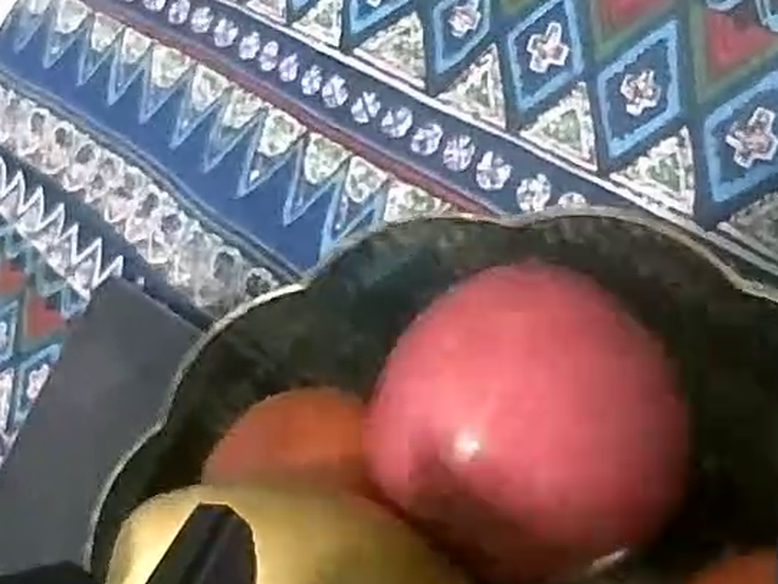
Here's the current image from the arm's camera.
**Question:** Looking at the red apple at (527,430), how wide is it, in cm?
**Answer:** About 7.0 cm.

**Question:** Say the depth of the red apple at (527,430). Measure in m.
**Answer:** About 0.177 m.

